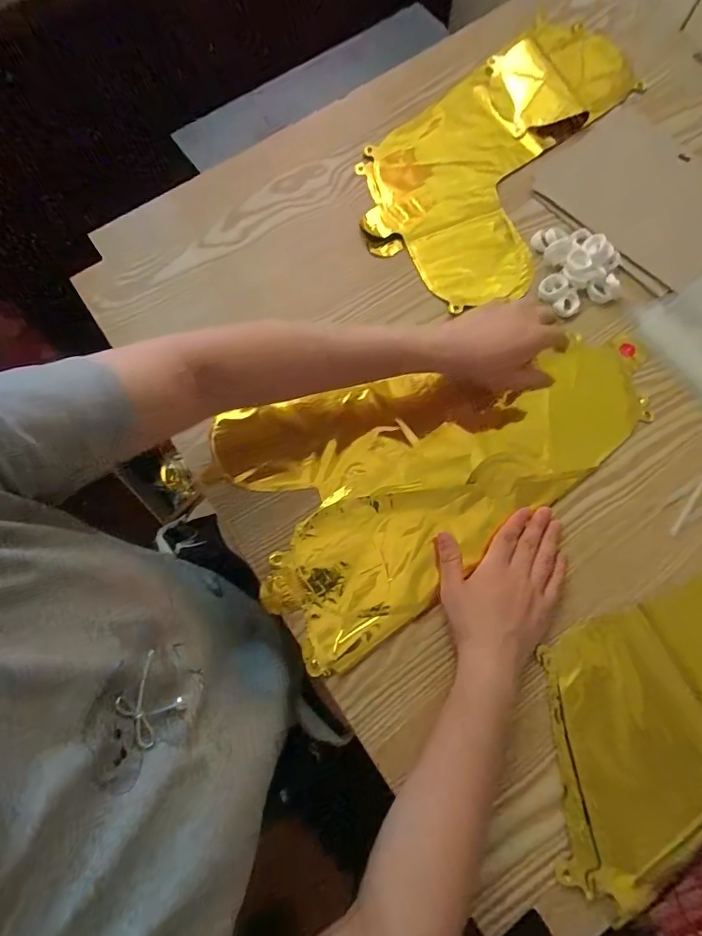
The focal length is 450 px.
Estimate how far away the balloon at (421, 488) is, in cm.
43.6
